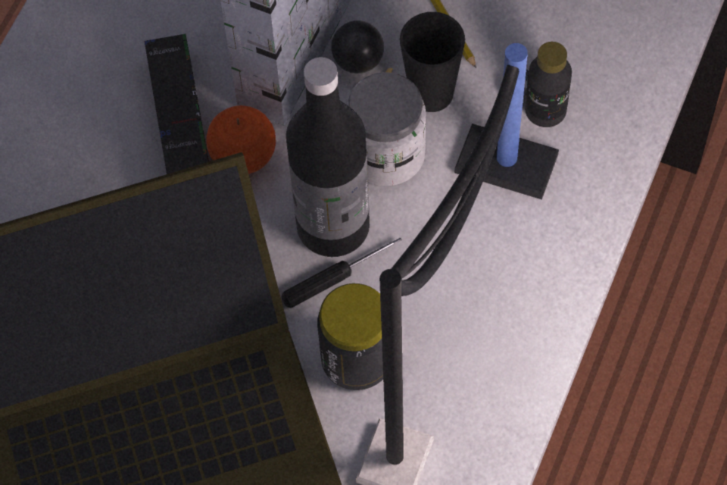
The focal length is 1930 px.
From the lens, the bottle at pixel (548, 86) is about one hundred ninety-seven centimetres away.
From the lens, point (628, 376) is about two hundred sixty centimetres away.
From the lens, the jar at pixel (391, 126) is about one hundred ninety-three centimetres away.
